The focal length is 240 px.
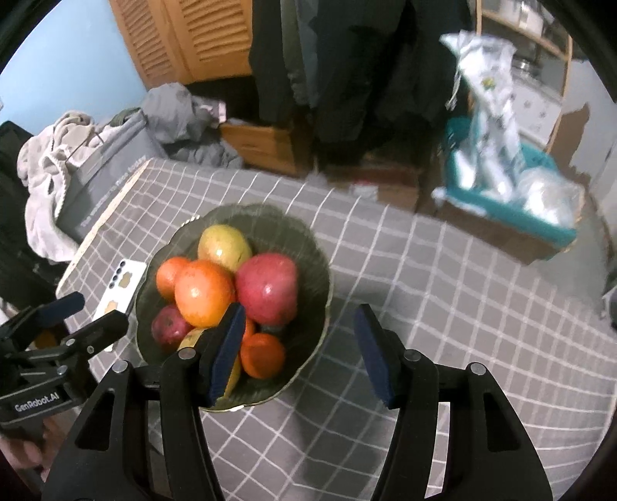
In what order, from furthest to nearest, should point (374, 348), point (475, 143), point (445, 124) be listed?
1. point (445, 124)
2. point (475, 143)
3. point (374, 348)

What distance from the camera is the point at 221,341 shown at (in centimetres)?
8.3

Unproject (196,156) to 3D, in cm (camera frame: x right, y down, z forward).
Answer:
(-36.3, -33.0, 74.3)

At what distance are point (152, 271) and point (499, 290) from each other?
1.455 ft

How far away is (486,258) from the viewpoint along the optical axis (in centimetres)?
22.7

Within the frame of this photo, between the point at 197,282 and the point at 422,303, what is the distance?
0.717ft

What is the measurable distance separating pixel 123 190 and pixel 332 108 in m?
0.489

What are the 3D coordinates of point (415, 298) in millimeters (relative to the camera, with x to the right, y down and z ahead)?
(122, 51, 222)

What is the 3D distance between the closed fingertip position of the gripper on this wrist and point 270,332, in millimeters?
119

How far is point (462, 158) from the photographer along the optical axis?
398mm

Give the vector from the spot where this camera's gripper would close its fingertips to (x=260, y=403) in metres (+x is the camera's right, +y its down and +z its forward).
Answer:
(-0.032, 0.089, 0.034)

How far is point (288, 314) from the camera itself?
21.4cm

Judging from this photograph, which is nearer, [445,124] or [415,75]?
[415,75]

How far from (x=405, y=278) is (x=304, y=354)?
0.132 metres

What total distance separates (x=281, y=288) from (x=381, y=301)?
10.3 centimetres

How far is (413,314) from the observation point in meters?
0.215

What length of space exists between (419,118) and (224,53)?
0.576 meters

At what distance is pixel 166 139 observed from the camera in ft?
2.083

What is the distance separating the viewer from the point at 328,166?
0.716 metres

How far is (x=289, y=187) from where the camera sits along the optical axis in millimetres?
335

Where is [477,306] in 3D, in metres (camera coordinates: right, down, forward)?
(0.208, 0.067, 0.213)

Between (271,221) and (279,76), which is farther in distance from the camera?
(279,76)

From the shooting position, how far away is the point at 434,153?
481 mm

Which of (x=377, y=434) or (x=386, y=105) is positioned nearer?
(x=377, y=434)

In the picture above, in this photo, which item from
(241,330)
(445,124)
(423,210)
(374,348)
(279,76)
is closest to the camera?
(374,348)

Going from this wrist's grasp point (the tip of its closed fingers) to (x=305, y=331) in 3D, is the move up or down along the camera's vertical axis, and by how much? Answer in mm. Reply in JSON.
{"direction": "down", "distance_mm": 42}

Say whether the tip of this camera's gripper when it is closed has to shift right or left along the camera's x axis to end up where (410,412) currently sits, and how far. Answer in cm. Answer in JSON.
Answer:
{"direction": "right", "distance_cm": 2.9}
